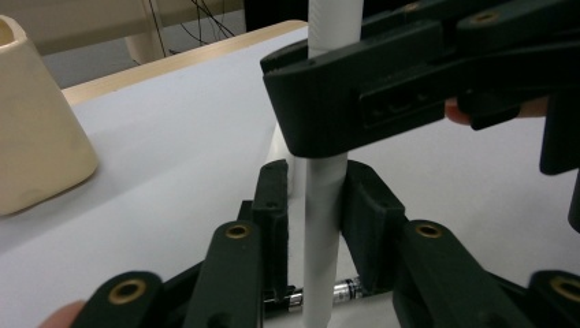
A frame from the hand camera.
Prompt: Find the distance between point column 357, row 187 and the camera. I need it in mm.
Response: It's 81mm away.

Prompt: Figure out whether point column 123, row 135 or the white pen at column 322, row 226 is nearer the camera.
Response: Closer: the white pen at column 322, row 226

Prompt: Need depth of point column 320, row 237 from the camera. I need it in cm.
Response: Its depth is about 9cm.

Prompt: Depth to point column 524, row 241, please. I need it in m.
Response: It's roughly 0.21m from the lens.

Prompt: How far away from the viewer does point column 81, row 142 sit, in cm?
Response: Maybe 22cm.

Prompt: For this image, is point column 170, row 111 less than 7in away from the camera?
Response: No.

